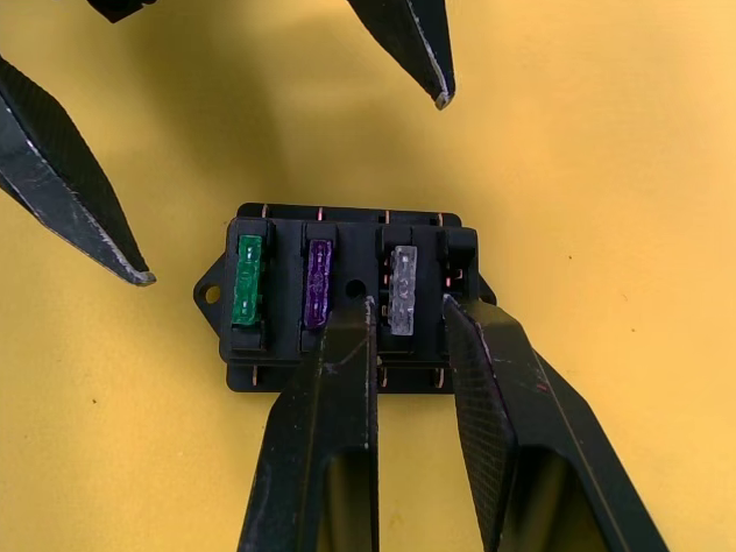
Q: How far off is the surface at 639,15 from whoever took this picture in centimeters? A rough figure will do. Reply in plain English.
A: It's about 16 centimeters away.
Q: How far off is the green fuse at 248,295 from whoever took this picture in centimeters? A rough figure will do. Reply in plain English.
A: It's about 11 centimeters away.
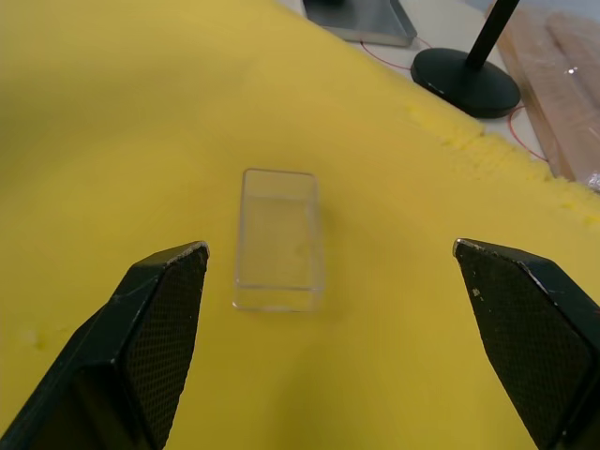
Q: How far off is the surface at 534,316 from whoever took this picture in centimeters? A rough figure will do. Reply in plain English.
A: It's about 7 centimeters away.
Q: How far off is the surface at 133,283 from whoever took this picture in centimeters? A rough figure will do. Reply in plain English.
A: It's about 7 centimeters away.
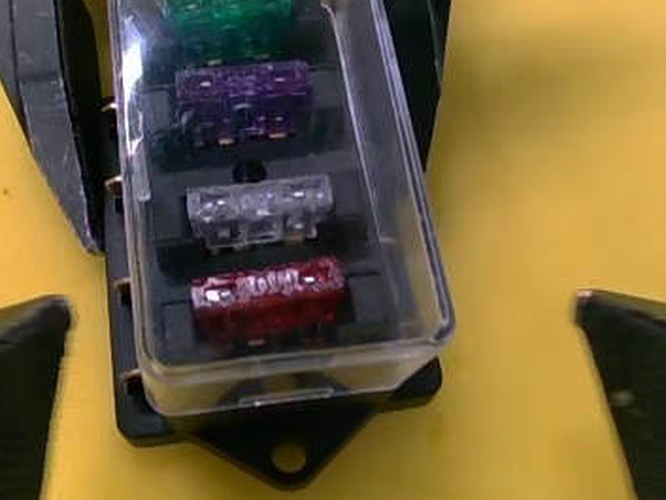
Q: How far off is the red fuse at 265,299 from whoever took this picture in centimeters? A rough figure will do. Reply in plain English.
A: It's about 10 centimeters away.
Q: How far off is the surface at 166,163 from whoever took this picture in centimeters? A rough figure will do. Reply in plain English.
A: It's about 11 centimeters away.
